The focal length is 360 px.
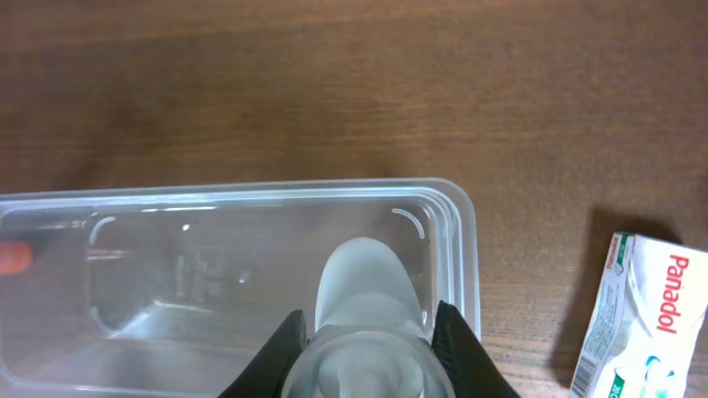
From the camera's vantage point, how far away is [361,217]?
0.277 metres

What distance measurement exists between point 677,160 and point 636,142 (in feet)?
0.095

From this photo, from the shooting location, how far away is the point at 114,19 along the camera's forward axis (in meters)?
0.311

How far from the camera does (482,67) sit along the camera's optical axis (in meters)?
0.266

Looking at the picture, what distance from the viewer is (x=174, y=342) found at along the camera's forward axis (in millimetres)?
299

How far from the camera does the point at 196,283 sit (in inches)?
11.64

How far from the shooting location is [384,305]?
0.086m

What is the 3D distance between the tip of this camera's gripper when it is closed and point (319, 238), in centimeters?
18.8

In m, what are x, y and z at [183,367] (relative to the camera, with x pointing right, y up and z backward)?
(-0.140, -0.142, -0.298)

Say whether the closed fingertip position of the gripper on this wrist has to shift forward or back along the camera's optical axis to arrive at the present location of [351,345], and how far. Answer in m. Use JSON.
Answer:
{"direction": "back", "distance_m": 0.021}

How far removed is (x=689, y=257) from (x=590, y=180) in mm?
71

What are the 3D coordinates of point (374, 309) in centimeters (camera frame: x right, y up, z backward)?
(0.6, -2.6, -8.4)

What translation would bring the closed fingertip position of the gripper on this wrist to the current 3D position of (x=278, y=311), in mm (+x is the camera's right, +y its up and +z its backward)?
(-58, -56, -191)

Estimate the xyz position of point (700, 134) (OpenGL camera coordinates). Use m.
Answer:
(0.241, 0.044, -0.245)

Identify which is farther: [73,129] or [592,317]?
[73,129]

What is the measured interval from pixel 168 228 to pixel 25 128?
16.9 centimetres

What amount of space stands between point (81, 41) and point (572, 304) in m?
0.457

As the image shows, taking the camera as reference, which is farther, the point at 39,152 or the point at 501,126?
the point at 39,152

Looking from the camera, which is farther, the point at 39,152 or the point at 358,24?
the point at 39,152

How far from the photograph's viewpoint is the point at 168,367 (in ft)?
0.985

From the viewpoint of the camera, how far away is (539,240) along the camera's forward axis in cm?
25.9

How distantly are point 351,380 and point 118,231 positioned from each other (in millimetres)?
310

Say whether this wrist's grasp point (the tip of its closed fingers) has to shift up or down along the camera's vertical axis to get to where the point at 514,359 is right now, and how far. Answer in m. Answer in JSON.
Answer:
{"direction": "down", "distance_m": 0.084}

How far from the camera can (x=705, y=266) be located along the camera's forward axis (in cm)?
21.8
